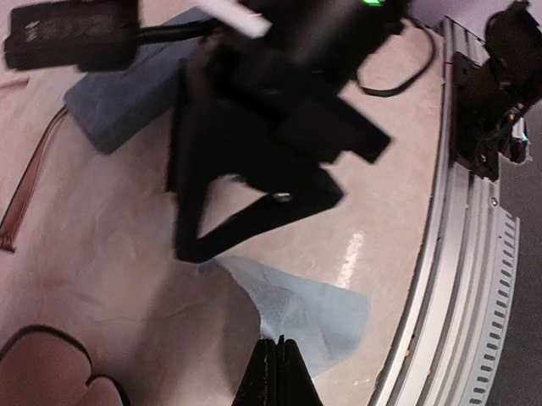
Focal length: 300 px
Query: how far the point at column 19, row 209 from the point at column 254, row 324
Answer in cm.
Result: 21.4
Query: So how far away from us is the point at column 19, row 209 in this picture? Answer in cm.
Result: 18.9
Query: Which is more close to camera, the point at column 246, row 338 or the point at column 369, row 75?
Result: point at column 246, row 338
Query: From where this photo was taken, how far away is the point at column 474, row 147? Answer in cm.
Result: 26.6
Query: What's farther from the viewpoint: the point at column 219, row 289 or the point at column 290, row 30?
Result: point at column 219, row 289
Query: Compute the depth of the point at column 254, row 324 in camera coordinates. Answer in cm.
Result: 19.4
